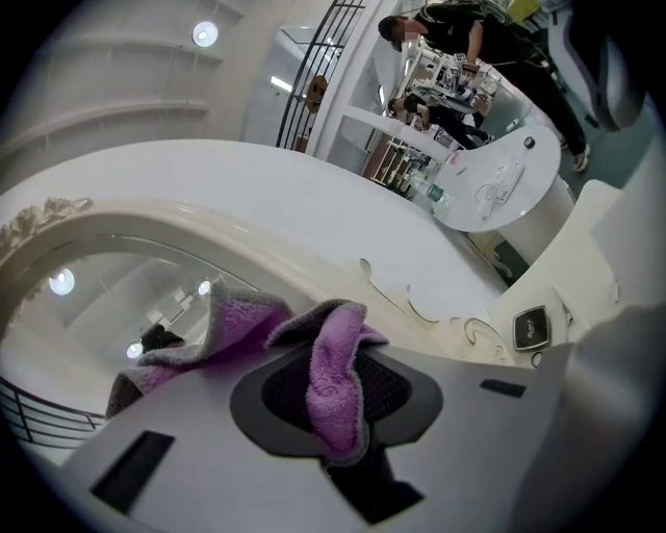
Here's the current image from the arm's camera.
Tell me if the surface at (298, 271) is farther away than the cloth at pixel (336, 380). Yes or no? Answer: yes
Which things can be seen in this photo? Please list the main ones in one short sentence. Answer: The photo shows a purple and grey cloth, an ornate cream-framed mirror, white tables, a plastic bottle, a small black case, dark bars and people in dark clothing.
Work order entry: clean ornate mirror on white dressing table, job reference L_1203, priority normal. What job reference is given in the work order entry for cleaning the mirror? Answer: The job reference given is L_1203.
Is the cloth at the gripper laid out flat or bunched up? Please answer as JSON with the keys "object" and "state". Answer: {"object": "cloth", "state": "bunched up"}
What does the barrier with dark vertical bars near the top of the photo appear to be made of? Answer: Black-painted metal
